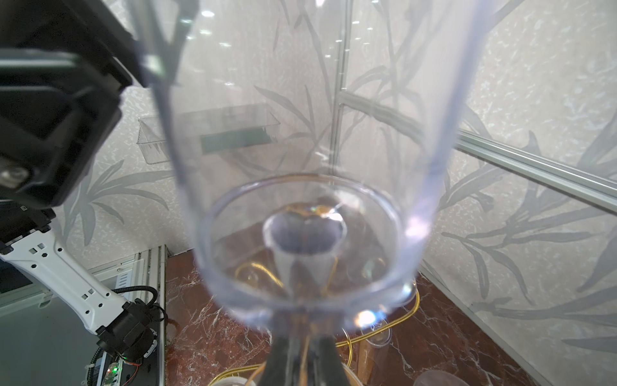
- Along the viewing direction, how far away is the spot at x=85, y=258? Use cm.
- 67.4 cm
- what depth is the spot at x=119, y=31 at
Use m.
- 0.141 m
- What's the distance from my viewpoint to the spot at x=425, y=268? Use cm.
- 68.8 cm
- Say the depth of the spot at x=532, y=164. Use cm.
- 39.0 cm
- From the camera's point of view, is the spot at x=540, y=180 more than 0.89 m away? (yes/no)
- no
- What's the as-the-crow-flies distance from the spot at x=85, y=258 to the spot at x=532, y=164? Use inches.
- 45.1 in
